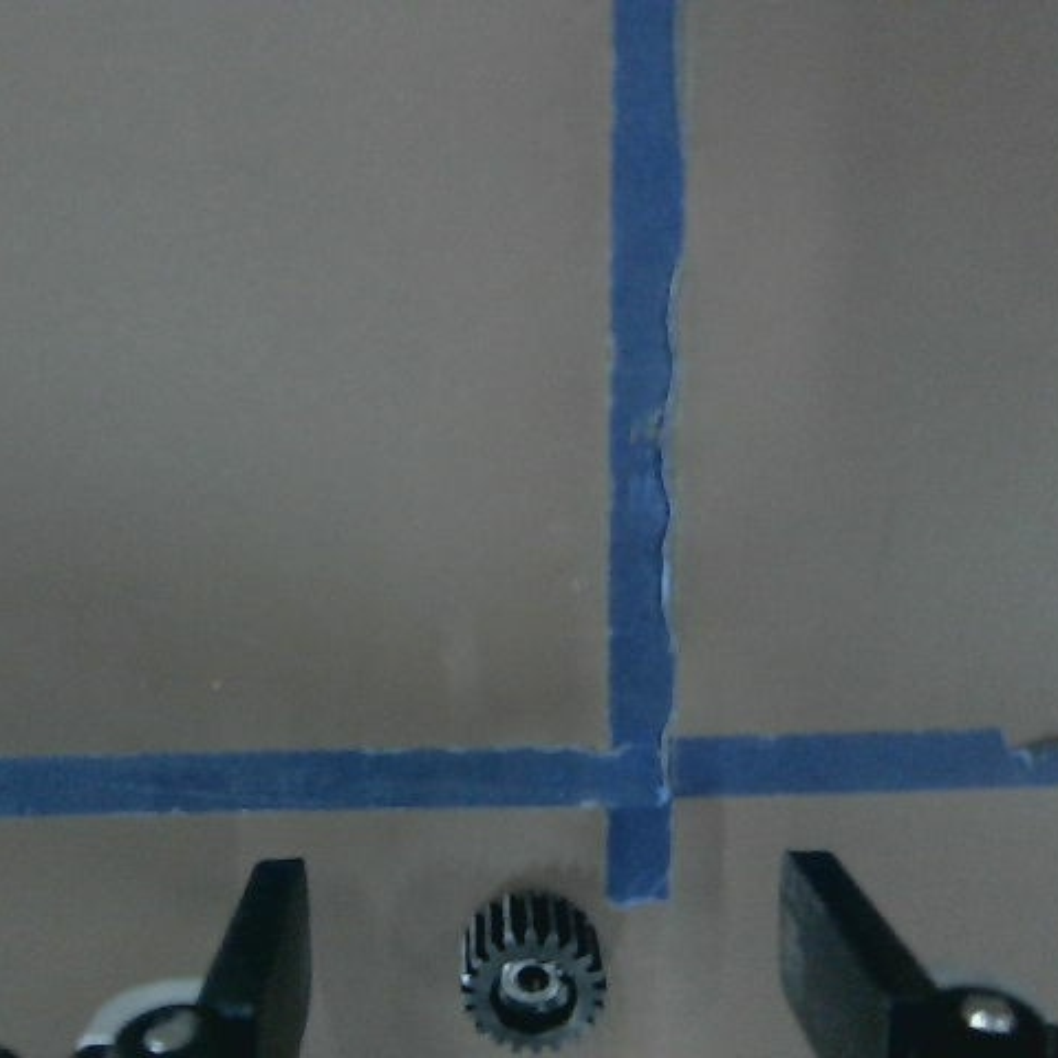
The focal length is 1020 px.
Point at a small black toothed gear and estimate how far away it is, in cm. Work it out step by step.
Location: (534, 970)
Endpoints: (463, 970), (602, 970)
Size in the image = 602 − 463 = 139 px
True size ≈ 2.2 cm
Distance = focal length × true size / size in the image = 1020 × 2.2 / 139 = 16.1 cm
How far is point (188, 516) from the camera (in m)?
0.148
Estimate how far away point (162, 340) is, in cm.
14.3
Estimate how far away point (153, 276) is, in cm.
14.1
